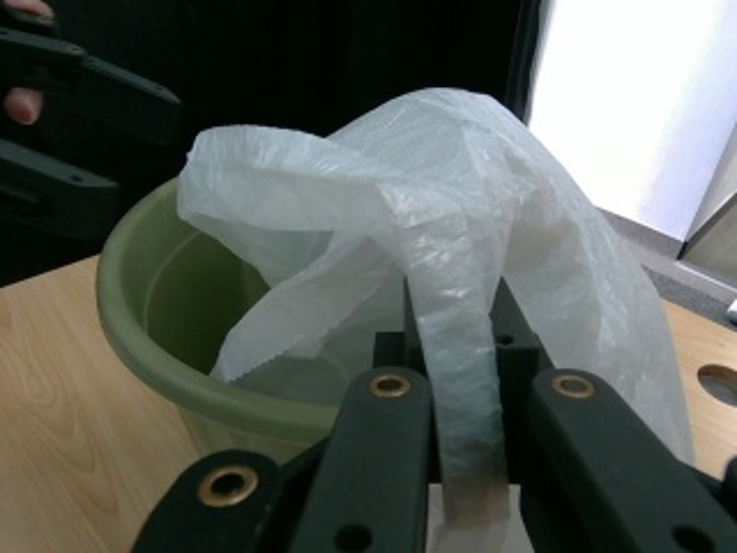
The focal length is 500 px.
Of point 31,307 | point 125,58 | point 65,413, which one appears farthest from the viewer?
point 125,58

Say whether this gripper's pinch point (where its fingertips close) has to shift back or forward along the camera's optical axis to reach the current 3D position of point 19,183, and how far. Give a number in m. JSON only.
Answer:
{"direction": "forward", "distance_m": 0.046}

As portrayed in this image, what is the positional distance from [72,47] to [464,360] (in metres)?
0.225

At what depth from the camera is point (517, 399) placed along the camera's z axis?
0.077 metres

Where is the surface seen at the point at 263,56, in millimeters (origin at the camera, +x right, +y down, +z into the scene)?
(-279, -591, 1365)

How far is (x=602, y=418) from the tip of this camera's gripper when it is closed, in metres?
0.053

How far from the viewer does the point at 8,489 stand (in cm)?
34.1

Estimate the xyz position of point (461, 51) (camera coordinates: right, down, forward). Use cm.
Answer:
(28.0, -67.2, 147.6)

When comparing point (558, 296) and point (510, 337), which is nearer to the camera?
point (510, 337)

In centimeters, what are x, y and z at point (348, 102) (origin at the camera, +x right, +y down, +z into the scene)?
(-5.9, -54.7, 158.1)

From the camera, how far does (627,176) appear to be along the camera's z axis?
66.74 inches

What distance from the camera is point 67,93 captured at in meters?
0.219

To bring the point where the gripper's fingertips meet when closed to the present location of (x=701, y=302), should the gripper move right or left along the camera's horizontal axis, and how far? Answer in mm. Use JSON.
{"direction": "right", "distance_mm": 1047}

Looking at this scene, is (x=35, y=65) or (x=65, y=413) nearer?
(x=35, y=65)

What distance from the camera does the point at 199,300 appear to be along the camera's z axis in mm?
276

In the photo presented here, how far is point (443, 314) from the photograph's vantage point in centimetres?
8.2

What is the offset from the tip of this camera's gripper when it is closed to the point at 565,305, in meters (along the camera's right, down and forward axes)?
(0.037, 0.002, 0.023)

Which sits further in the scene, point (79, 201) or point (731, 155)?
point (731, 155)

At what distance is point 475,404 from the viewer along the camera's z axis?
77 mm

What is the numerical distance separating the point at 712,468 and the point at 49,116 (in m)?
1.289

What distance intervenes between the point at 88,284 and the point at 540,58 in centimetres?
168.1

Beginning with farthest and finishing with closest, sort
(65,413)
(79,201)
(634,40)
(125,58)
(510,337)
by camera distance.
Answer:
1. (634,40)
2. (125,58)
3. (65,413)
4. (79,201)
5. (510,337)

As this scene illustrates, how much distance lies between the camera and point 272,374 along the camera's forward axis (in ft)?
0.510

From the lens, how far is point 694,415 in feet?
1.267

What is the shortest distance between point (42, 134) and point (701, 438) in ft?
4.201

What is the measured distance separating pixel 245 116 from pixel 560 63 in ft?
3.550

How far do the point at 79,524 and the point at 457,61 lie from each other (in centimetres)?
149.7
